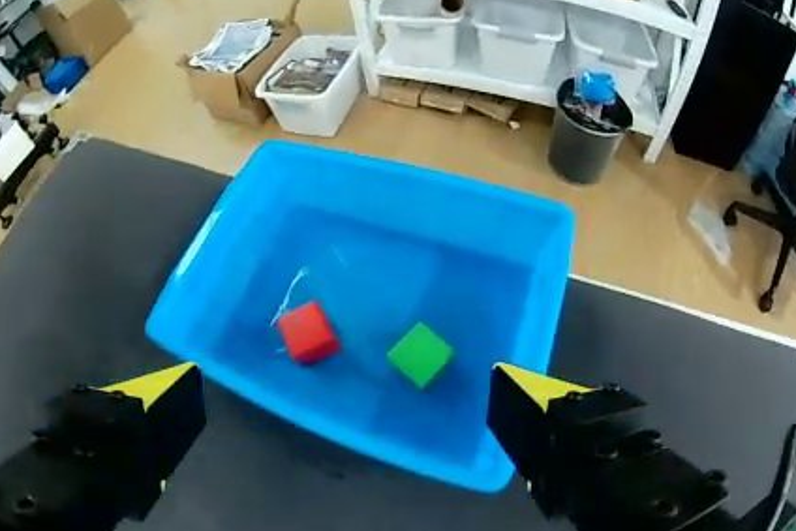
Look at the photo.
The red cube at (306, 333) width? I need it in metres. 0.031 m
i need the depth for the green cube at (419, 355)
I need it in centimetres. 23.0 cm
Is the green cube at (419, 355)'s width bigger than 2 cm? yes
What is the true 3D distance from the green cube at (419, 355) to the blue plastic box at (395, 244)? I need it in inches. 3.8 in
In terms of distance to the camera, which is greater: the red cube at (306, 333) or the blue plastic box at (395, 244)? the blue plastic box
